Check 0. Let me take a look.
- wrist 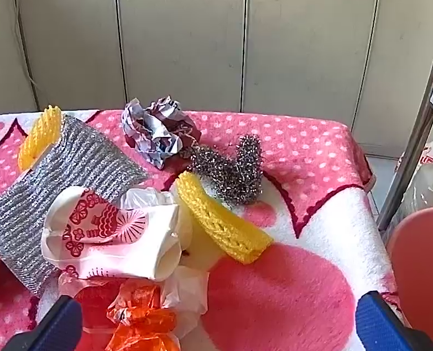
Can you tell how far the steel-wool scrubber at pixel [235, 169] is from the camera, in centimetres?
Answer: 28.9
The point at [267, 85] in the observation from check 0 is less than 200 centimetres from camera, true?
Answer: yes
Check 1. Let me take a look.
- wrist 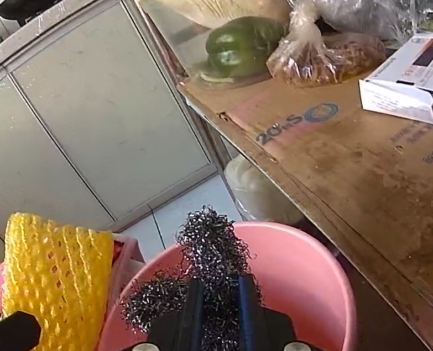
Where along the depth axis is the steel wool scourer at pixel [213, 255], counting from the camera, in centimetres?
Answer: 12.8
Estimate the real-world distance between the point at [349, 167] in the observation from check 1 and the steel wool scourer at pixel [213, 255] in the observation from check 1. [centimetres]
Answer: 13.4
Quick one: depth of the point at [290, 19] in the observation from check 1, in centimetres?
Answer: 34.6
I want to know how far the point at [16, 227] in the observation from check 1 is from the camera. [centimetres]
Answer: 14.5
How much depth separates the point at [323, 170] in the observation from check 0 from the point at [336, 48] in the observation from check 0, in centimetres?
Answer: 63.5
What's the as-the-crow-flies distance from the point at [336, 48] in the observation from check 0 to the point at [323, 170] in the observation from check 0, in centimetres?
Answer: 79.1
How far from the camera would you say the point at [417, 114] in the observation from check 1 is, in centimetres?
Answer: 20.9
